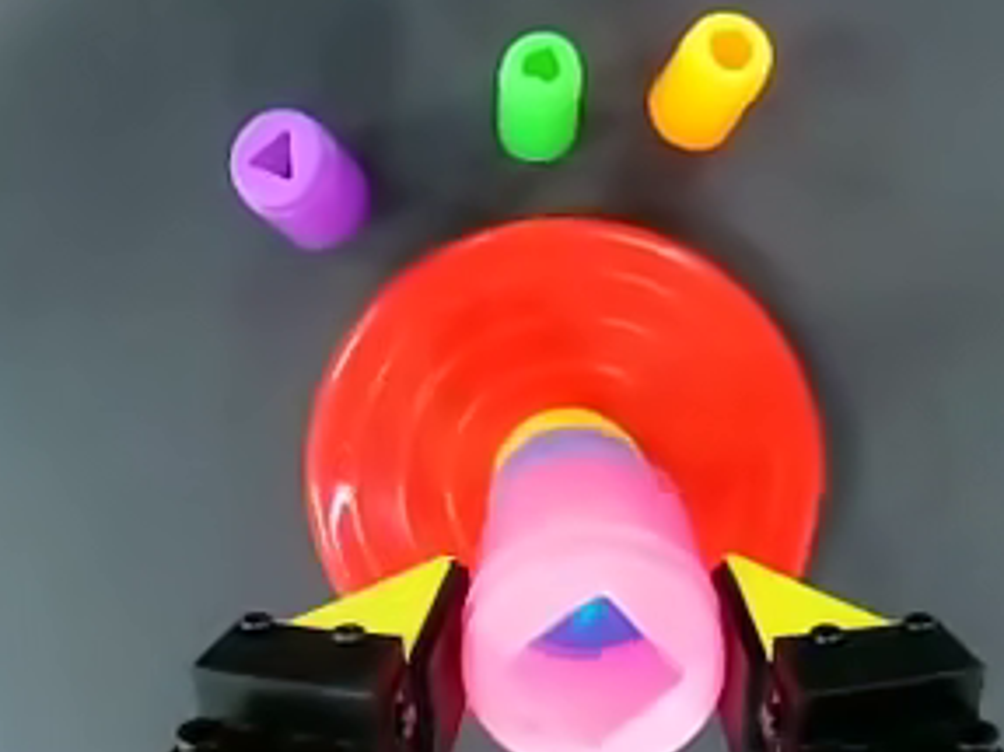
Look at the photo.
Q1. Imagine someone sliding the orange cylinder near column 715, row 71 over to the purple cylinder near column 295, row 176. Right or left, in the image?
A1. left

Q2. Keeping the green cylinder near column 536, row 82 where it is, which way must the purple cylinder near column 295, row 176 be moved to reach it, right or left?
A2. right

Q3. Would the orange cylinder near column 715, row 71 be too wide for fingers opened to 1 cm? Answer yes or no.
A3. yes

